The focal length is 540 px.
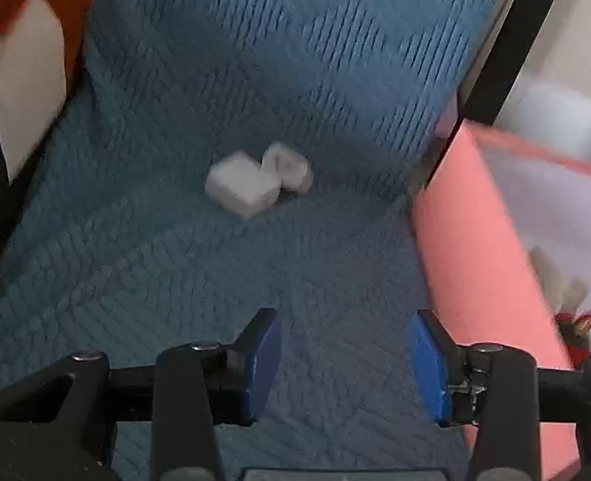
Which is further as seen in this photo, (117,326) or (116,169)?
(116,169)

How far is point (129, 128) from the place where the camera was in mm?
509

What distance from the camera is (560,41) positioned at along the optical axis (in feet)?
1.53

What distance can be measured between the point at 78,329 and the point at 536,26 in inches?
19.05

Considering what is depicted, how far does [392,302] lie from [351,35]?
9.91 inches

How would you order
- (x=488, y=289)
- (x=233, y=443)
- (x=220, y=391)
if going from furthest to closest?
1. (x=488, y=289)
2. (x=233, y=443)
3. (x=220, y=391)

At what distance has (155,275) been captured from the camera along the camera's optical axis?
43.7 cm

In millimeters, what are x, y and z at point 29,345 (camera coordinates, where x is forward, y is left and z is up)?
(355, 192, -78)

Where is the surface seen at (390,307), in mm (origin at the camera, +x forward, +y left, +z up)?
(488, -86, -61)

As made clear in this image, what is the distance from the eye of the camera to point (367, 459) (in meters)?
0.38

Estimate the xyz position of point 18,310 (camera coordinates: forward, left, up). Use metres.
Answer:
(0.367, 0.207, -0.055)

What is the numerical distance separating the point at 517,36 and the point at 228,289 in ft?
1.19

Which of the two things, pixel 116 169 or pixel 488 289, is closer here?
pixel 488 289

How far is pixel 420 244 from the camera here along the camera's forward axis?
1.842ft

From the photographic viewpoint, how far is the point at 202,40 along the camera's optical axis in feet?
1.60

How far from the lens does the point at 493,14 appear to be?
1.591 ft

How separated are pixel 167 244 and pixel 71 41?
0.21 meters

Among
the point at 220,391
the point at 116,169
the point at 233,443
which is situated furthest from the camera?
the point at 116,169

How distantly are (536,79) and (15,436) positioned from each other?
1.814 feet

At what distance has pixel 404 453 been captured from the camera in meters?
0.39

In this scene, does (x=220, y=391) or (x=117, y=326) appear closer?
(x=220, y=391)

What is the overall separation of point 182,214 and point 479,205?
26.7cm

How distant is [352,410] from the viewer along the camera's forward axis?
0.40 m
